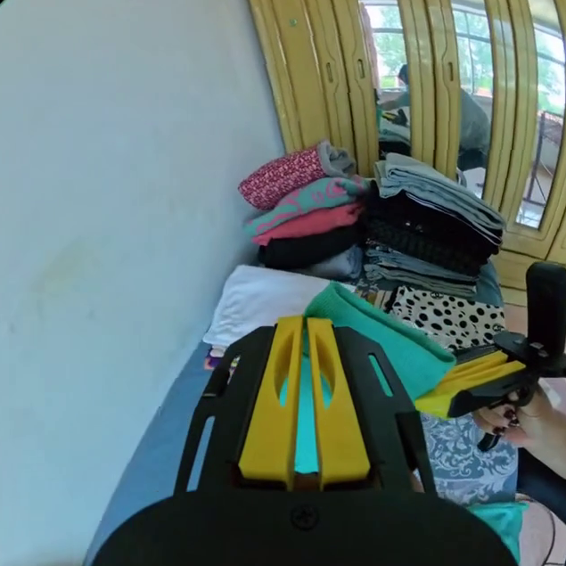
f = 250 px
- What's the front-to-back distance from point (159, 243) to point (389, 136), relative to the camera?
- By about 0.334m.
- Who is nearer to the camera, point (147, 356) or point (201, 263)?
- Point (147, 356) is nearer.
- Is point (189, 195) farther from the camera than point (139, 205)? Return a boolean.
- true
- Between point (147, 356) and point (159, 243), what's the distance?
- Roughly 0.392m in a straight line.
